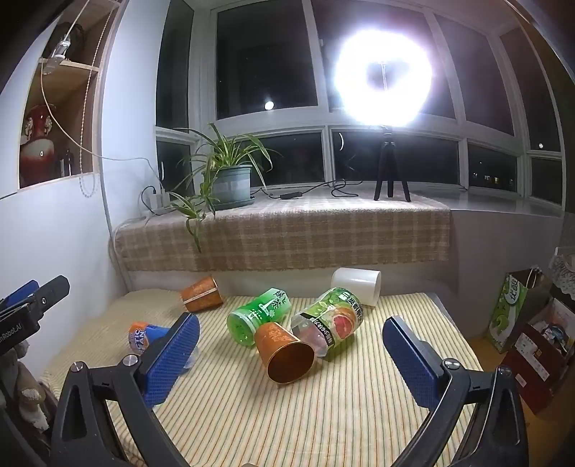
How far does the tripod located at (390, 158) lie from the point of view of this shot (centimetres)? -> 50.0 centimetres
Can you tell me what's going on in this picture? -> Several cups and can-like containers lie on a cloth-covered surface in a room with large dark windows, with black gripper parts visible at the edges.
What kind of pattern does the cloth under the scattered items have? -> Thin stripes
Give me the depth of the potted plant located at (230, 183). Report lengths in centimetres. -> 58.8 centimetres
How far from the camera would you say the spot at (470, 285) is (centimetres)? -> 47.0 centimetres
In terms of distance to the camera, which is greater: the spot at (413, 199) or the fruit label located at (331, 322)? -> The spot at (413, 199)
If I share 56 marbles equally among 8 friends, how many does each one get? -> 7 marbles
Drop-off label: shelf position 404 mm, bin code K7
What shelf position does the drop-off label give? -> 404 mm
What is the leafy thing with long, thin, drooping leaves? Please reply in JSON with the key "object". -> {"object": "potted plant"}
